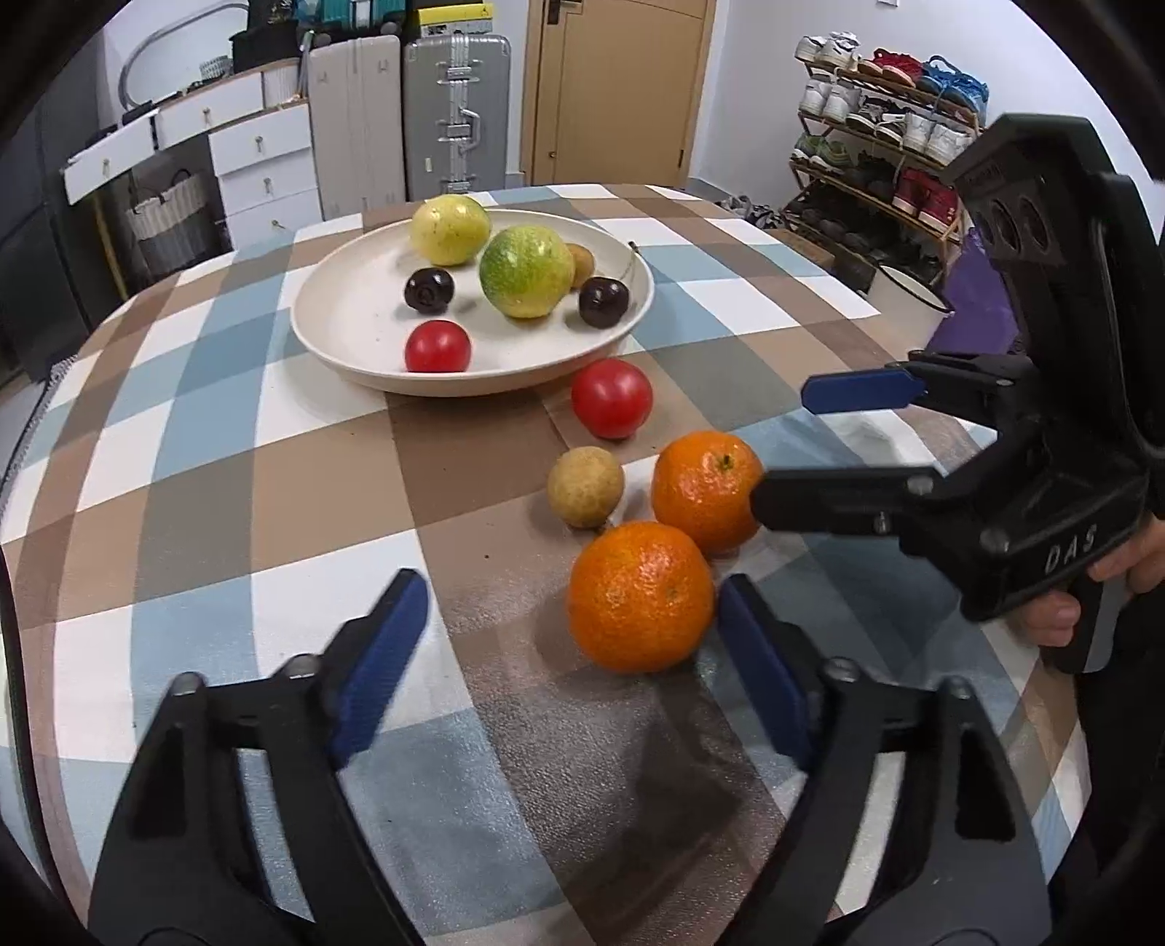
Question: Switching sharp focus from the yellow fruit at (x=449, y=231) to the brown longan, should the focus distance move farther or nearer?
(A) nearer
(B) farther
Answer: (A) nearer

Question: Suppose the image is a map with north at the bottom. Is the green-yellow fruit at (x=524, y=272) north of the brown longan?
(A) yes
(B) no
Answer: (B) no

